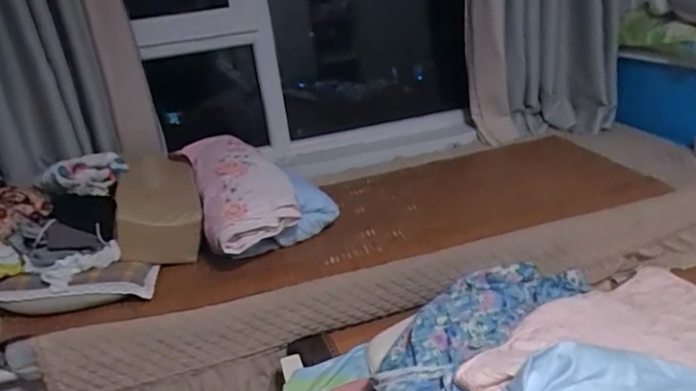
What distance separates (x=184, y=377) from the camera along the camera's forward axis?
127.7cm

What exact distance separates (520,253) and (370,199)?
485 mm

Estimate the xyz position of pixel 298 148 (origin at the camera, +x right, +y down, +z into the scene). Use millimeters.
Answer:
(-190, -178, 2022)

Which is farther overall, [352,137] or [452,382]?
[352,137]

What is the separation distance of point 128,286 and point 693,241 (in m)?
1.539

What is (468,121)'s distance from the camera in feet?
7.117

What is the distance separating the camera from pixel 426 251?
1339mm

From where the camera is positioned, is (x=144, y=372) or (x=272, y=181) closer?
(x=144, y=372)

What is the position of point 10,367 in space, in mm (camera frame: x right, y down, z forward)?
(-749, 381, 1175)

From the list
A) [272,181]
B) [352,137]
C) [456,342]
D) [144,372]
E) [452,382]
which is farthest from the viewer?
[352,137]

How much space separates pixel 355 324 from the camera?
136.6 cm

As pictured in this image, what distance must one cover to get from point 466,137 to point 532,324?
1.146 meters

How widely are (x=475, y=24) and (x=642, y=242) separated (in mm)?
914

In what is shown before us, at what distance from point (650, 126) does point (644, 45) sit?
0.949 feet

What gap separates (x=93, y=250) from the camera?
1.309m

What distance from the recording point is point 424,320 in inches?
46.45

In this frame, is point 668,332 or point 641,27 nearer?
point 668,332

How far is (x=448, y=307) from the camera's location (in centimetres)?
127.2

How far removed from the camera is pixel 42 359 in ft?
3.869

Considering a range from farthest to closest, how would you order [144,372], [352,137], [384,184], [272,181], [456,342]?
[352,137], [384,184], [272,181], [144,372], [456,342]

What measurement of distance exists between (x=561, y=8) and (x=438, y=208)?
0.920m

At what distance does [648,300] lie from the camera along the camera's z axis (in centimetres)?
145.2

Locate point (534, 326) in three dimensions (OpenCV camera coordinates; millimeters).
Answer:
(366, 258, 1042)
